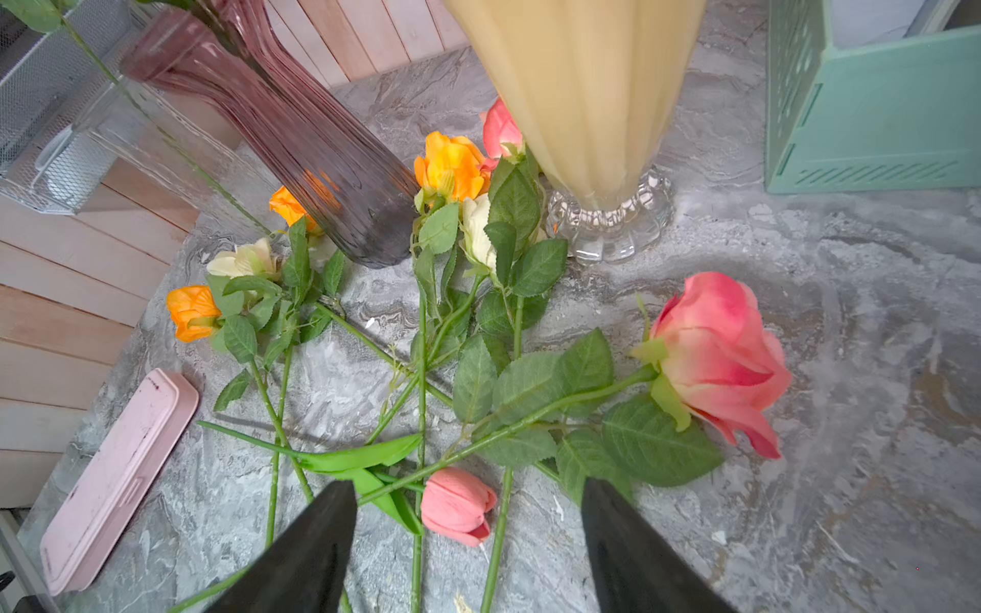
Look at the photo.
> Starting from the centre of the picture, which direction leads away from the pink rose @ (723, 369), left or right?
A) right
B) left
B
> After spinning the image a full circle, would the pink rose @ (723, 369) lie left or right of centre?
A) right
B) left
A
